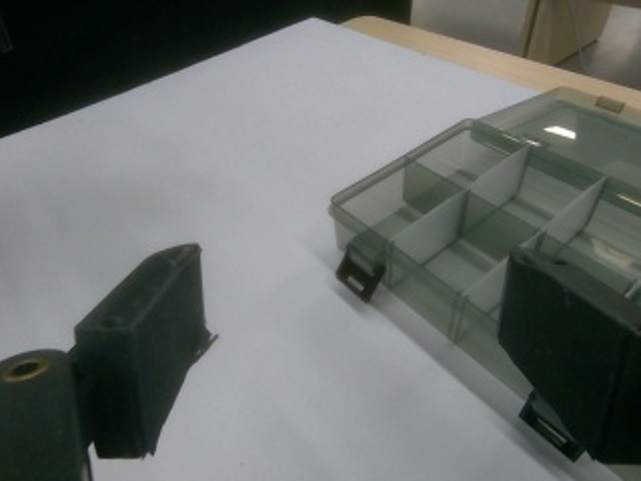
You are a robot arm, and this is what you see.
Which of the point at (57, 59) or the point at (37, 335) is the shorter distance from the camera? the point at (37, 335)
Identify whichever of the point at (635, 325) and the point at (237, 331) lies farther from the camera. the point at (237, 331)
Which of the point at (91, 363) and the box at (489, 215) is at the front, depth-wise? the point at (91, 363)
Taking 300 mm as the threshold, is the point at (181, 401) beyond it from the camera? no
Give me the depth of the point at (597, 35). about 1709 mm
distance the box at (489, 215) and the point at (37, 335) about 276 mm
